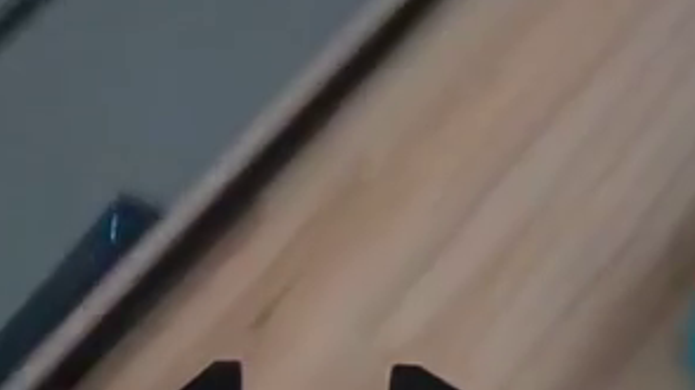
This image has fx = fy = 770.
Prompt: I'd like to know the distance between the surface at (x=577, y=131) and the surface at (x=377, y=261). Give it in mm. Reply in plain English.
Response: As the crow flies, the surface at (x=577, y=131) to the surface at (x=377, y=261) is 184 millimetres.

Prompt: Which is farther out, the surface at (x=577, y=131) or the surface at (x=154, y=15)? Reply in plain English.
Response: Between the surface at (x=577, y=131) and the surface at (x=154, y=15), the one lying at greater depth is the surface at (x=154, y=15).

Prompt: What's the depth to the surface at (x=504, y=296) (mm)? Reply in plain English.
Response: The depth at the surface at (x=504, y=296) is 543 millimetres.

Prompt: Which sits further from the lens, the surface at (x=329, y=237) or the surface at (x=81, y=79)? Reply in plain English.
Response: When the surface at (x=81, y=79) and the surface at (x=329, y=237) are compared by camera distance, the farther is the surface at (x=81, y=79).

